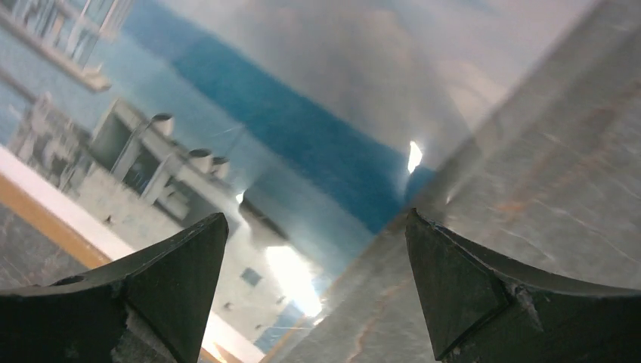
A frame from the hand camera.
Input: what depth is the surface at <210, 348> at
[a] 19.2 centimetres [b] 6.6 centimetres [c] 9.4 centimetres [d] 13.5 centimetres
Output: [a] 19.2 centimetres
Input: Please verify whether the lens is less than 6 centimetres from the surface at <607, 233>.
[a] No [b] Yes
Output: [a] No
Input: how far is the surface at <137, 246> from the surface at <555, 49> in real life
[a] 15.4 centimetres [b] 22.6 centimetres
Output: [b] 22.6 centimetres
